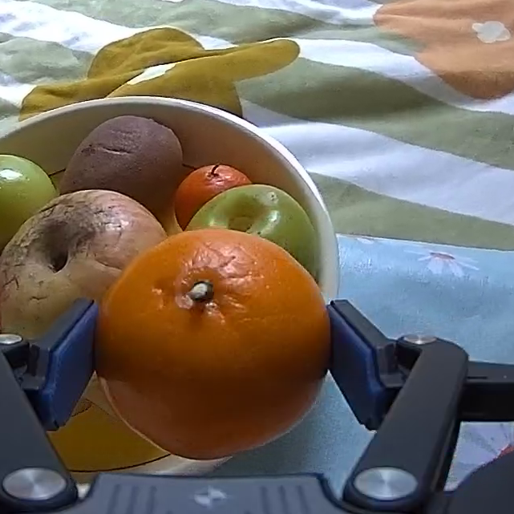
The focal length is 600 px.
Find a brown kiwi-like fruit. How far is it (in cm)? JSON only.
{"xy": [131, 155], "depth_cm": 26.8}
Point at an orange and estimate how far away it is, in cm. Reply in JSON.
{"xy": [211, 343], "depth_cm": 11.3}
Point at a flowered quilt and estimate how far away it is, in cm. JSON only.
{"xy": [483, 65], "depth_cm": 60.4}
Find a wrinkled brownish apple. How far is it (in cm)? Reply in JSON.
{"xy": [69, 252], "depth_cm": 20.3}
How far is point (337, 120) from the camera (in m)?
0.58
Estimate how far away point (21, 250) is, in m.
0.21
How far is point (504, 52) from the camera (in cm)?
61.9
